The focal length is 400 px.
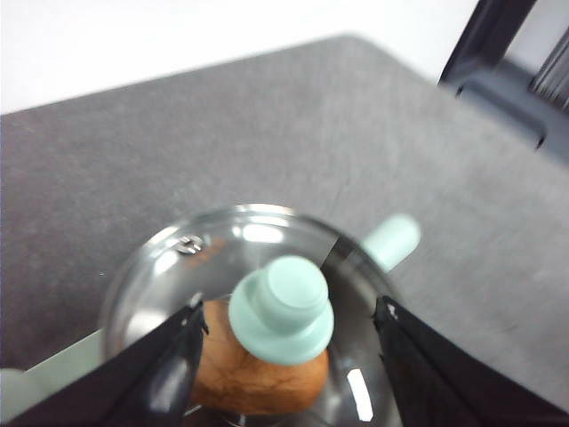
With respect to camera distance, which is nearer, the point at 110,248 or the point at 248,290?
the point at 248,290

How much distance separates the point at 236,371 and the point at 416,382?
4.81 inches

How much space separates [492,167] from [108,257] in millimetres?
558

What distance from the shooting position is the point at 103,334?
0.179m

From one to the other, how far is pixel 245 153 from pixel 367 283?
1.002 feet

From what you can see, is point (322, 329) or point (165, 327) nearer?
point (165, 327)

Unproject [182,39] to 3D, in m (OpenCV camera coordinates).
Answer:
(-0.149, -0.240, 0.558)

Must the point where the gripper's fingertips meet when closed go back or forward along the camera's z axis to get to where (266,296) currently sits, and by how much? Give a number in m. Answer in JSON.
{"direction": "forward", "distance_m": 0.047}

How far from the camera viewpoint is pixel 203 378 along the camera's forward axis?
0.192 m

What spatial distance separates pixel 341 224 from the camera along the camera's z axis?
468 mm

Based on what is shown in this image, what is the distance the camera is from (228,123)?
0.538m

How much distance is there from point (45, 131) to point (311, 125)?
0.332 m

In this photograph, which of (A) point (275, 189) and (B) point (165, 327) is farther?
(A) point (275, 189)

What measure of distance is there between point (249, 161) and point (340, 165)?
0.125 m

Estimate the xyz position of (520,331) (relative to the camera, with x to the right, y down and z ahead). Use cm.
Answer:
(24.3, 12.5, 43.1)

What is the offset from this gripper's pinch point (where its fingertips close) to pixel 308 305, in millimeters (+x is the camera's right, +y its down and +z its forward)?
(6, 9, 46)

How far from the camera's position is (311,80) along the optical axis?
66.8cm

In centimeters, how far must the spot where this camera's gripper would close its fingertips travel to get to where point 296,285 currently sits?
4.8

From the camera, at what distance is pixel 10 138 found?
1.401 feet

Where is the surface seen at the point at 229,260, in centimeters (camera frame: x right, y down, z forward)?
(-3.7, 2.8, 24.1)

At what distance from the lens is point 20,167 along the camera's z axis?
1.332 feet

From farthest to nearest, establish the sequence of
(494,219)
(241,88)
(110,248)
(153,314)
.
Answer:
(241,88), (494,219), (110,248), (153,314)

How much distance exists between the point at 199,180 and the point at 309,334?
0.313 m

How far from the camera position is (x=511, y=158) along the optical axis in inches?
26.11

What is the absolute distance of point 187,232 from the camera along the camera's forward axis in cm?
22.5

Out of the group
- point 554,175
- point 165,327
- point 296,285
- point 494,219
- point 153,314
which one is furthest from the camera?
point 554,175

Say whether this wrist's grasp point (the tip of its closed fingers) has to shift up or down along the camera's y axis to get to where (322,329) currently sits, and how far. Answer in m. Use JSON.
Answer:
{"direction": "down", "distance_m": 0.023}
